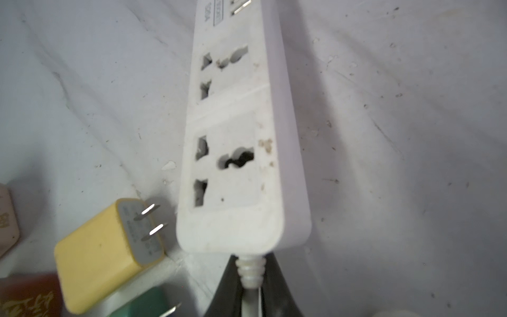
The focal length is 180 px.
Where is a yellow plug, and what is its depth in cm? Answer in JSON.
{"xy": [113, 247], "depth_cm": 9.8}
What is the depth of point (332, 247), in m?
0.10
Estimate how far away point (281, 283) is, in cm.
6.8
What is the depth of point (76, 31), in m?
0.18
